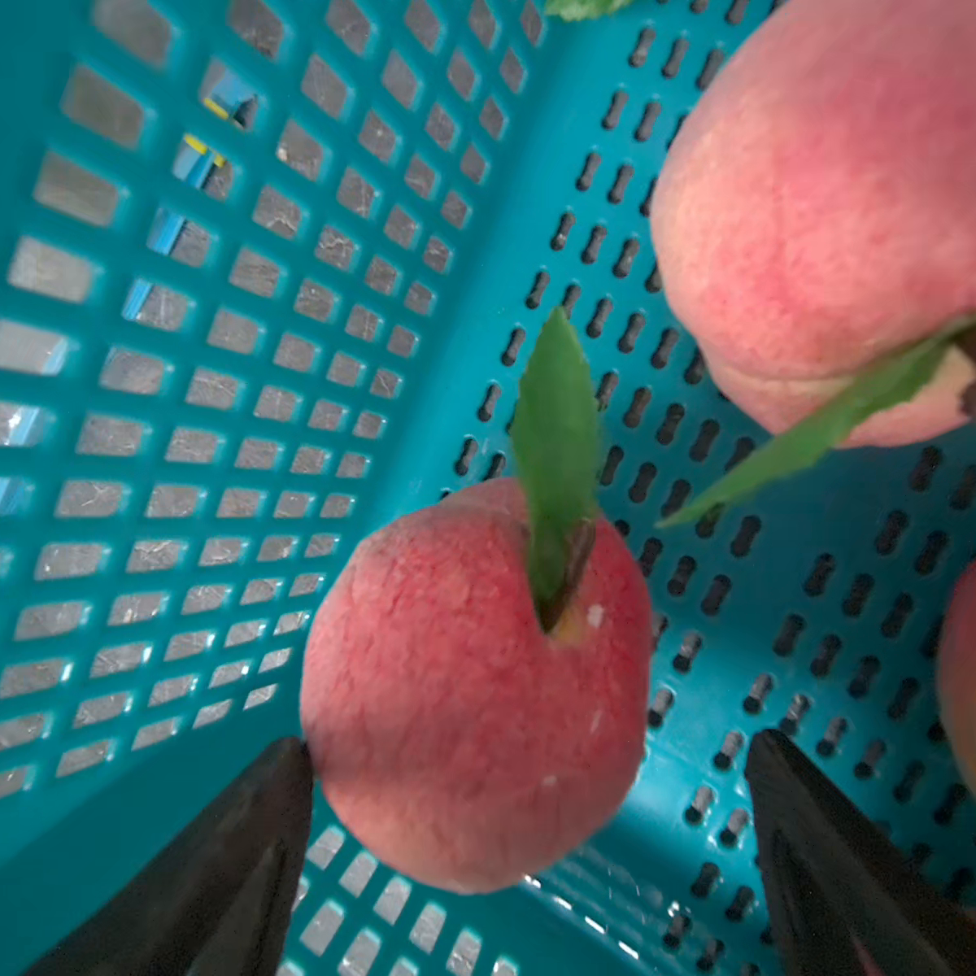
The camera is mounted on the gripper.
What lateral and vertical jog brings the TCP onto the line toward the red peach at column 475, row 723? No need to be exact. -> 8 millimeters left, 19 millimeters up
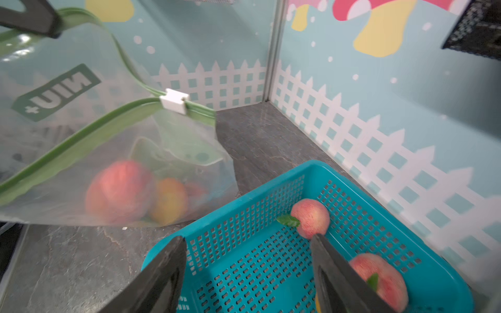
What lateral and vertical jog brings the TCP onto the line toward the basket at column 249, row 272? No need to be exact. -> 3 millimeters right, 227 millimeters down
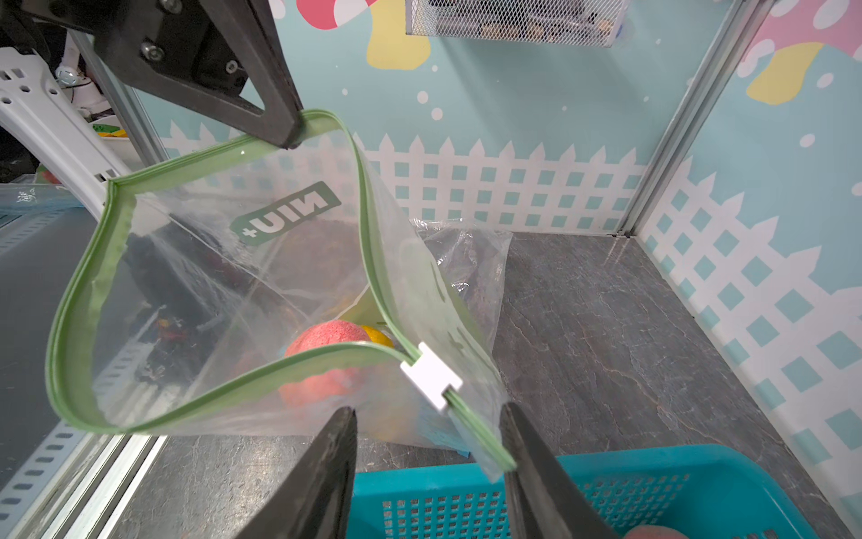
What lateral and vertical jog brings the TCP onto the line toward the basket at column 696, row 489? No need to be exact. -> 230 millimeters right, 189 millimeters down
